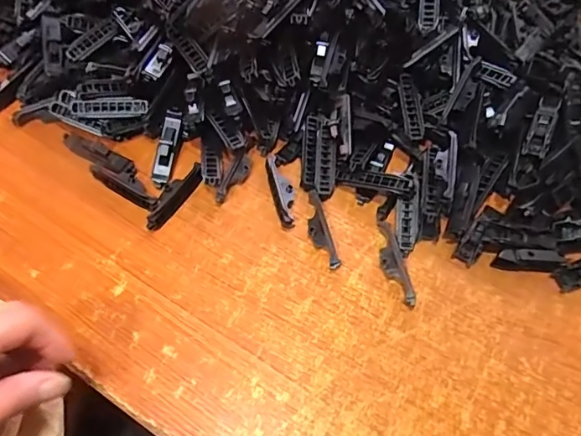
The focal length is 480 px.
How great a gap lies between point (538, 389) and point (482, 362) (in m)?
0.048

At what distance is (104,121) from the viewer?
48.1 centimetres

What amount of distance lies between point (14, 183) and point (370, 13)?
396 millimetres

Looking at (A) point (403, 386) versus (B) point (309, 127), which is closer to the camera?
(A) point (403, 386)

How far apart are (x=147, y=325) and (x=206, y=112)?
0.696ft

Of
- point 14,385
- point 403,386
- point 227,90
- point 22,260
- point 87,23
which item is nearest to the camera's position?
point 14,385

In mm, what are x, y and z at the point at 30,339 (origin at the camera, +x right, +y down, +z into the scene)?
(-163, 76, 298)

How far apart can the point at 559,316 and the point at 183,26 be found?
456mm

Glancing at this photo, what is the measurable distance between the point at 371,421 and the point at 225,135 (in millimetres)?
291

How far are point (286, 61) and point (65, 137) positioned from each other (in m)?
0.240

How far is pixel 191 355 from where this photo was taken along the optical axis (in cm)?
39.6

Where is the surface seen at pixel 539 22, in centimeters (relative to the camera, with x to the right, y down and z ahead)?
(28.3, -22.3, 54.0)

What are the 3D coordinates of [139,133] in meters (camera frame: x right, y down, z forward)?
(-0.156, -0.087, 0.492)

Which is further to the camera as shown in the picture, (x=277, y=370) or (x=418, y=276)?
(x=418, y=276)

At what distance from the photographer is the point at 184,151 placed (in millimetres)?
497

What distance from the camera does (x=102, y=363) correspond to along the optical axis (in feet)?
1.270

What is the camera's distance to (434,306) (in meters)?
0.424

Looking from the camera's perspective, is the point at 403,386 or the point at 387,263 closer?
the point at 403,386

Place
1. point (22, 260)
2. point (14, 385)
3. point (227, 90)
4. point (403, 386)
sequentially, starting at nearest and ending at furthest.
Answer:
point (14, 385), point (403, 386), point (22, 260), point (227, 90)

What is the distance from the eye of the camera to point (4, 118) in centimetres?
50.6

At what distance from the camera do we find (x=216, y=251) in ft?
1.459

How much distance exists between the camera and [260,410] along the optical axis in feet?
1.238

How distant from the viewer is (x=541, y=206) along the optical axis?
44.5 centimetres
